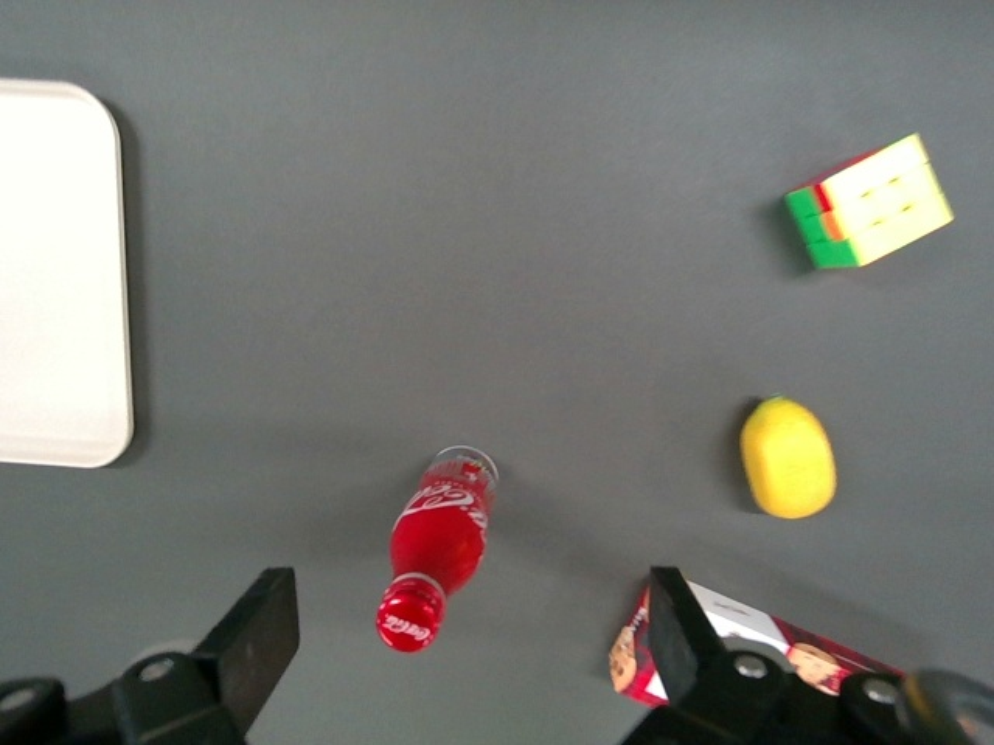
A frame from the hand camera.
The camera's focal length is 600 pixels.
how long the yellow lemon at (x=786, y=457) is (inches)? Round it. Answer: 3 inches, roughly.
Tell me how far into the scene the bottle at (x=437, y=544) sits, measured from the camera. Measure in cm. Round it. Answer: 31 centimeters.
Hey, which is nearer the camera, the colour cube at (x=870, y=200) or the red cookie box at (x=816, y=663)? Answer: The colour cube is closest.
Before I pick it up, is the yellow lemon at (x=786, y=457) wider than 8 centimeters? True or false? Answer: False.
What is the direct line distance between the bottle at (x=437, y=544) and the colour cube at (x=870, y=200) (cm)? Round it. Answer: Close to 31 centimeters.
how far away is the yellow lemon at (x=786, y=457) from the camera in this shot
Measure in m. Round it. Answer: About 0.38 meters.
